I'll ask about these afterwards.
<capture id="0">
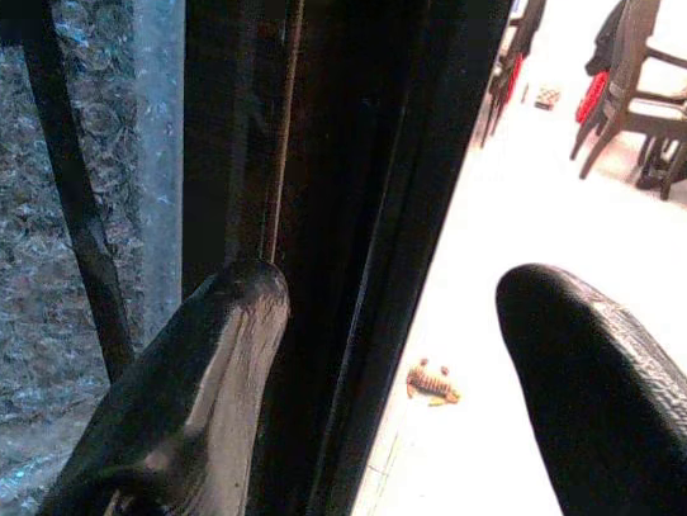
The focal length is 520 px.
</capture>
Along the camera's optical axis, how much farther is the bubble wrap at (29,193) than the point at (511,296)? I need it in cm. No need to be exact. 6 cm.
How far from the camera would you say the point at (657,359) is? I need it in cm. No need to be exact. 7 cm.
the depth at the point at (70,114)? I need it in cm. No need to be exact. 15 cm.
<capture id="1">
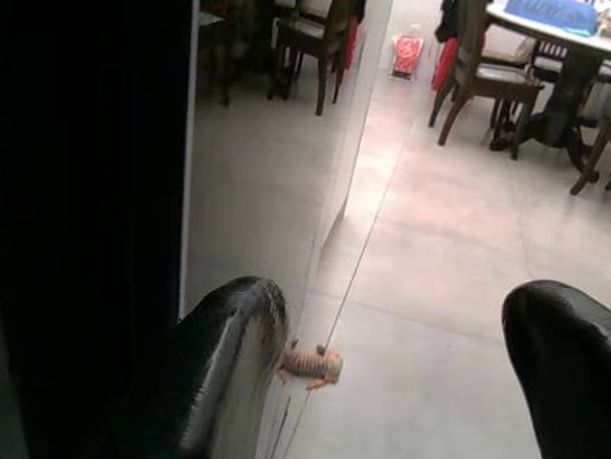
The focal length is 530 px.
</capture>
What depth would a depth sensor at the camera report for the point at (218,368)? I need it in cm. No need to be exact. 7 cm.
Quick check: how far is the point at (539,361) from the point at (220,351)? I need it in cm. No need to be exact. 5 cm.
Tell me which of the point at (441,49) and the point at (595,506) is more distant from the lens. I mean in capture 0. The point at (441,49).
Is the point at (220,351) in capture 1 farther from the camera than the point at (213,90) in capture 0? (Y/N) N.
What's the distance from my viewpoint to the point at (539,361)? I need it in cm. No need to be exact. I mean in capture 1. 8 cm.
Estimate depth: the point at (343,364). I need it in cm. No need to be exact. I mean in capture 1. 115 cm.
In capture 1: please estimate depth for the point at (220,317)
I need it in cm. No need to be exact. 8 cm.
